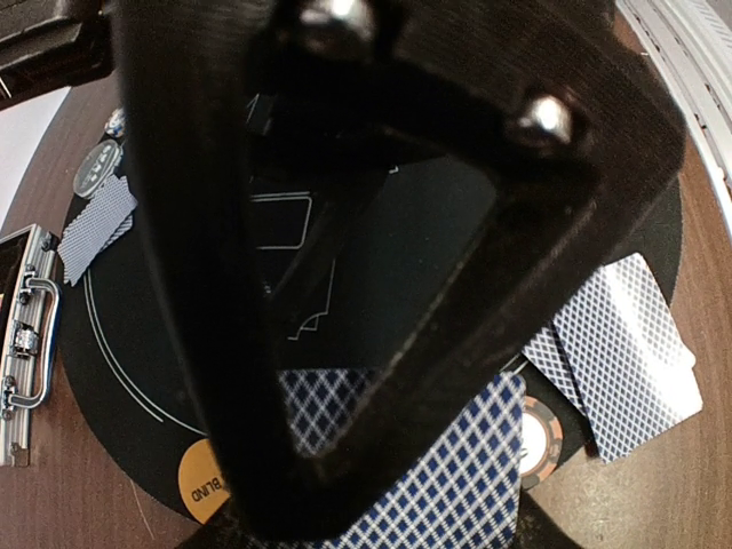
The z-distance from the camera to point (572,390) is 14.8 cm.
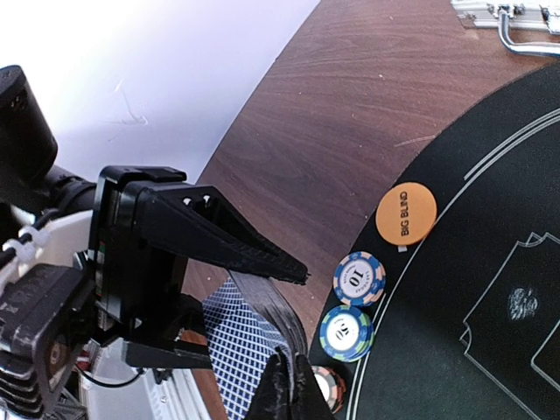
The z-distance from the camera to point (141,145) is 51.1 cm.
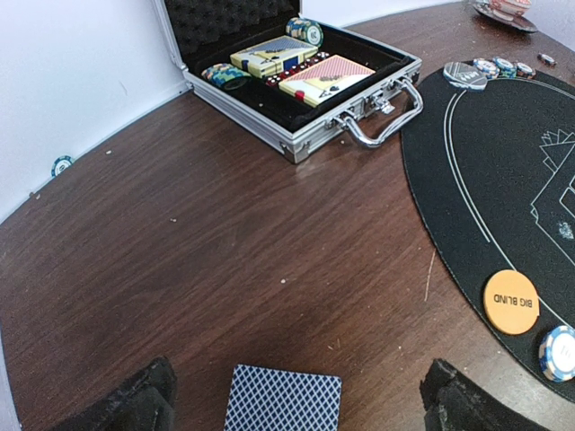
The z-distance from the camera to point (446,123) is 27.7 cm.
